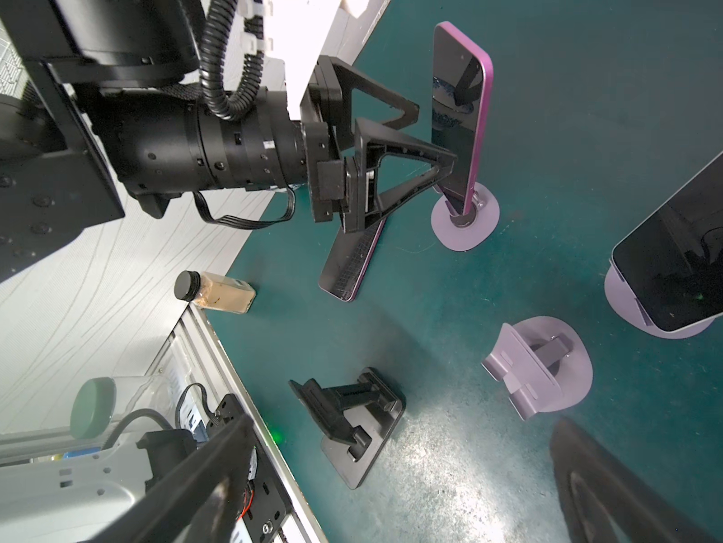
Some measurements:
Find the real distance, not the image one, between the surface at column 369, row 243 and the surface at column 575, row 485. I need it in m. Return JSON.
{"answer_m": 0.378}
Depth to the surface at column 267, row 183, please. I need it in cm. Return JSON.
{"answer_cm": 20.5}
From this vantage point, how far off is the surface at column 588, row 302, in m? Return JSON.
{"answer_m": 0.280}
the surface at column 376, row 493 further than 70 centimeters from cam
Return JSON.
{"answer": false}
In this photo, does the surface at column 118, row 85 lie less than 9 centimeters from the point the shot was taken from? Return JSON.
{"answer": false}
